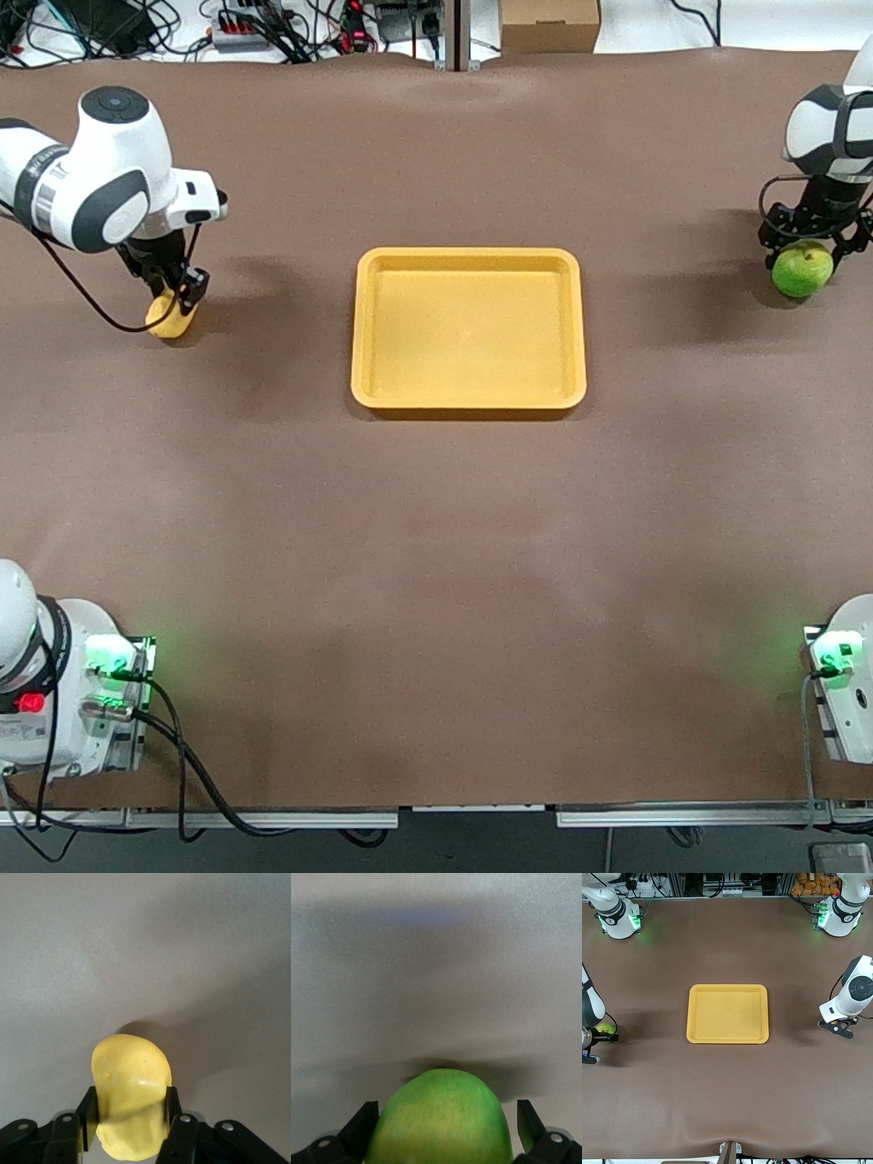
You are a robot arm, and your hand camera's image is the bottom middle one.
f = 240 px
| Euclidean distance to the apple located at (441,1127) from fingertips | 0.061 m. |
